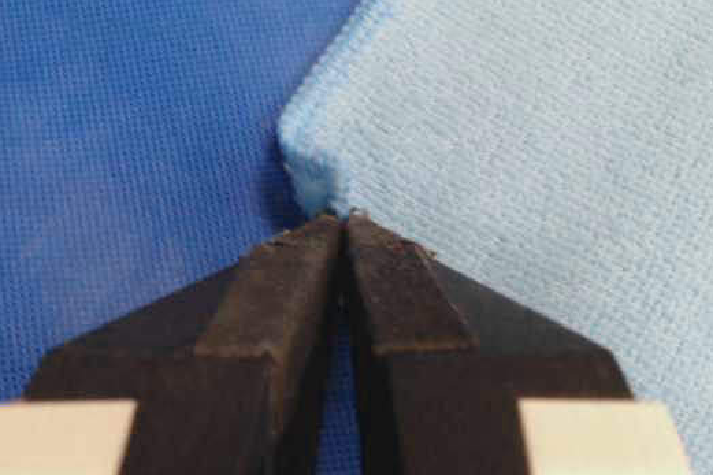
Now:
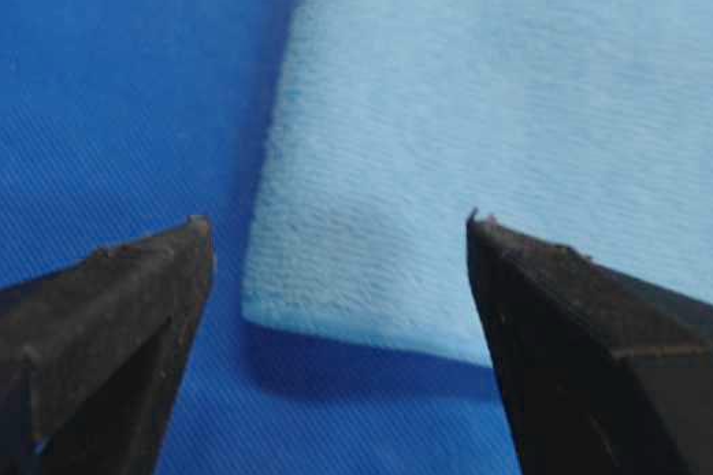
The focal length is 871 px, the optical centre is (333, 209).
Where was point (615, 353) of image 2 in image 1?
on the gripper
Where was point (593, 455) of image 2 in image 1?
on the gripper
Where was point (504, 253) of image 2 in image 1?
on the gripper
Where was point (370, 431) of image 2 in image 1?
out of view
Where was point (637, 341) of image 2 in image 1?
on the gripper
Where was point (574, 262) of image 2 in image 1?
on the gripper
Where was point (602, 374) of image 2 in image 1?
on the gripper
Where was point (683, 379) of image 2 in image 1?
on the gripper
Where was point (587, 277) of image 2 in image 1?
on the gripper
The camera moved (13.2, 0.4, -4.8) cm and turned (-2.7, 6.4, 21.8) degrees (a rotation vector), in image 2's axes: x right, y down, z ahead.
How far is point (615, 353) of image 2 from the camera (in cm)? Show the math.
In image 1: it moves with the camera, so can't triangulate
Depth by eye ≈ 9.8 cm
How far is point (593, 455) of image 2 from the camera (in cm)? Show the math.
In image 1: it moves with the camera, so can't triangulate
Depth by eye ≈ 11.9 cm
